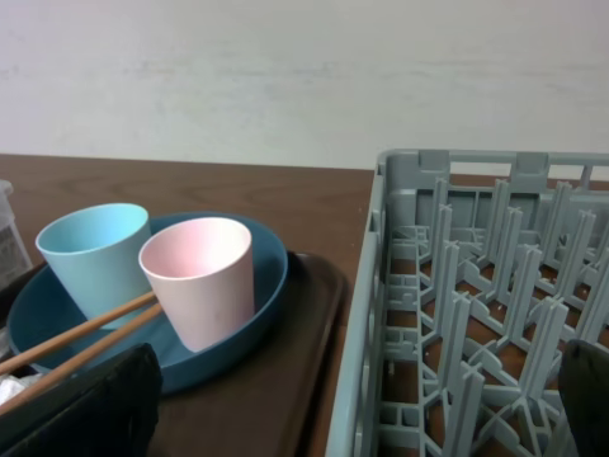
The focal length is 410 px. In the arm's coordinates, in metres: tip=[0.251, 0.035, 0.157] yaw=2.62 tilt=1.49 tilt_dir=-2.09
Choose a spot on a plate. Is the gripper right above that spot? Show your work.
Plate: at (45, 312)
Spot straight below the gripper: below the image
Gap right in the image ≈ -0.237 m
Gap up in the image ≈ 0.170 m
Image right, in the arm's axes = (cos(yaw), sin(yaw)) = (cos(2.62), sin(2.62)) = (-0.867, 0.498)
Image up, in the arm's axes = (-sin(yaw), cos(yaw)) = (-0.498, -0.867)
Move = gap right × image right + gap up × image up = -0.237 × (-0.867, 0.498) + 0.170 × (-0.498, -0.867) = (0.121, -0.265) m
Goal = tip + move = (0.251, 0.035) + (0.121, -0.265) = (0.372, -0.230) m
Distance to move = √(0.121² + (-0.265)²) = 0.291 m
Lined up (within 0.02 m)? 0.291 ≥ 0.02, so no
